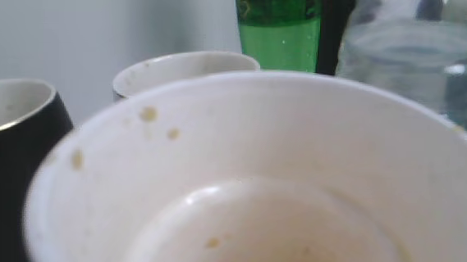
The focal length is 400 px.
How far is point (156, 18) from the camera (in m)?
0.344
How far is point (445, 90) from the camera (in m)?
0.147
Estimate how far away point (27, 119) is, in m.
0.186
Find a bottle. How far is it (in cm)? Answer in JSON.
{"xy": [278, 29], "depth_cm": 27.2}
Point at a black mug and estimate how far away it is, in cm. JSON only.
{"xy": [29, 118], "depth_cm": 18.7}
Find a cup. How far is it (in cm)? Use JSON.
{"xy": [144, 75], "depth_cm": 24.4}
